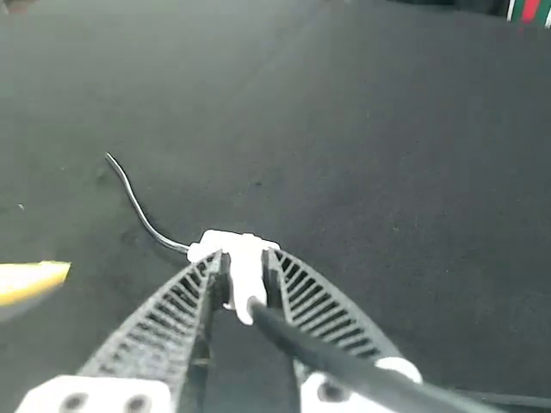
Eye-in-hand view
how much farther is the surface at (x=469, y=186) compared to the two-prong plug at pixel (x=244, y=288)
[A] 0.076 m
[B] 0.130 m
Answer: [B] 0.130 m
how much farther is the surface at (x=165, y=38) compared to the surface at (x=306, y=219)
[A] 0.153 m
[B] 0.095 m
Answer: [A] 0.153 m
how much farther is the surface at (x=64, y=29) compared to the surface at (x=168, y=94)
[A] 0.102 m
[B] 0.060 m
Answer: [A] 0.102 m
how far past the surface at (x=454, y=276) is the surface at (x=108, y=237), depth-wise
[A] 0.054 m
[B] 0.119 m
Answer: [A] 0.054 m
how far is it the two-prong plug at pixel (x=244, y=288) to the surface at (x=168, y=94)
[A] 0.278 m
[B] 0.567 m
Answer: [A] 0.278 m
